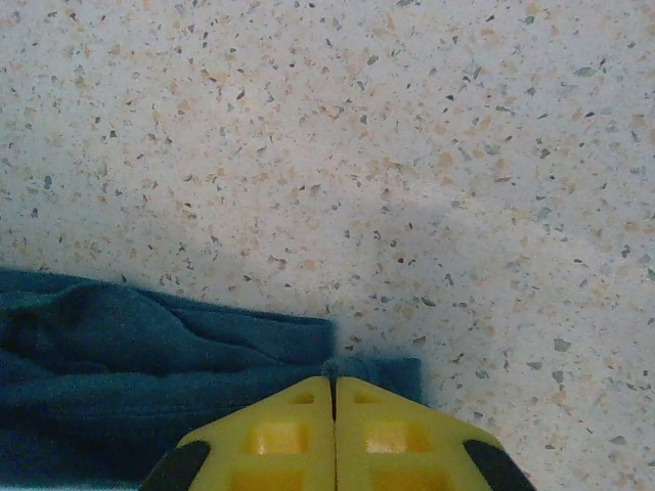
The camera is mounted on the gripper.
Question: Measure how far the spot at pixel (492, 153) and the t-shirt near (133, 348) are from each other.
Answer: 12.0 cm.

Question: Need depth of the t-shirt near (133, 348) from the camera.
Answer: 12.1 cm.

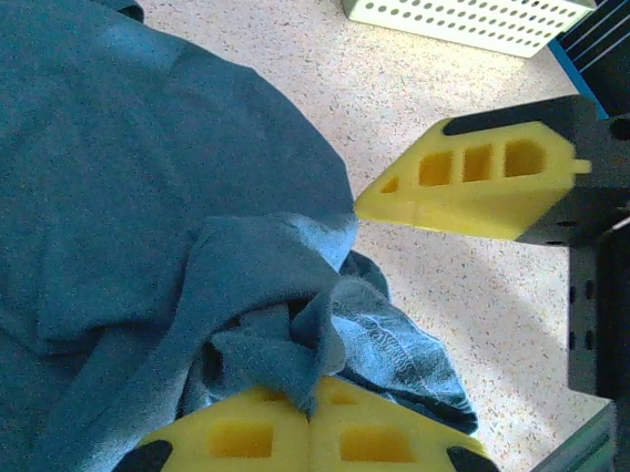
Question: Measure how far the spot at pixel (61, 64) and the t-shirt near (114, 197) are from each other.
Answer: 7.7 cm.

Question: Need depth of the spot at pixel (326, 92) from the camera.
Answer: 38.3 cm.

